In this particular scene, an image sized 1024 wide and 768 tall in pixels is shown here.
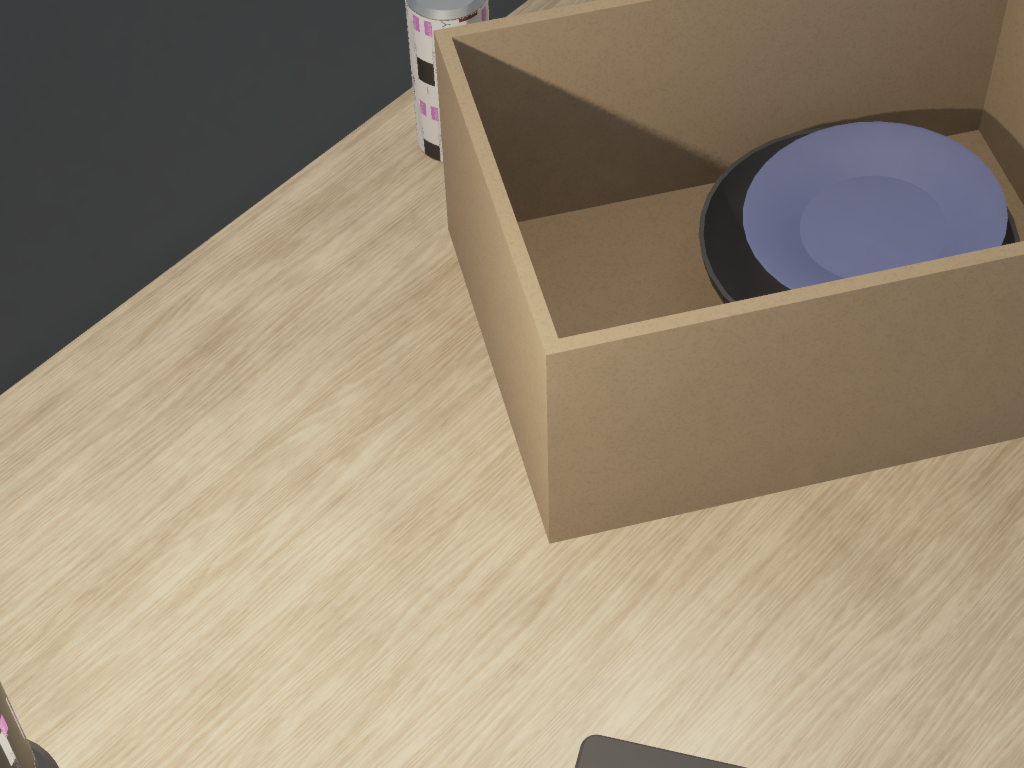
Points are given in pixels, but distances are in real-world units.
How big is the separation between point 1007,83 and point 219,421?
553 millimetres

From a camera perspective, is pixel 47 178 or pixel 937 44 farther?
pixel 47 178

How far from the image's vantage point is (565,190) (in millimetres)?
1240

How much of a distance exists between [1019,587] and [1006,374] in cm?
12.1

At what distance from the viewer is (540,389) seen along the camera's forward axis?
1.00m

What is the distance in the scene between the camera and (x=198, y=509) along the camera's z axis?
3.658ft

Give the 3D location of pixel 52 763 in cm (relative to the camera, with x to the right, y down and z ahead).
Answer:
(-23.7, 19.6, 97.5)

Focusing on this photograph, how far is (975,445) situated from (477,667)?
0.33 m

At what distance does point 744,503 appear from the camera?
1108mm

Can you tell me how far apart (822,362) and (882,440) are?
3.83 inches

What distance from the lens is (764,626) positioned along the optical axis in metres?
1.05

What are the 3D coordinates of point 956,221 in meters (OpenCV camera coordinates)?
(0.276, -0.101, 1.176)

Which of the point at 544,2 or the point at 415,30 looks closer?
the point at 415,30

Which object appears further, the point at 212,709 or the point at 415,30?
the point at 415,30

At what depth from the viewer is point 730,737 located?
3.320ft

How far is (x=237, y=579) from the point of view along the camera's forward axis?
1.08 meters

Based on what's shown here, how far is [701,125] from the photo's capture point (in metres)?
1.23
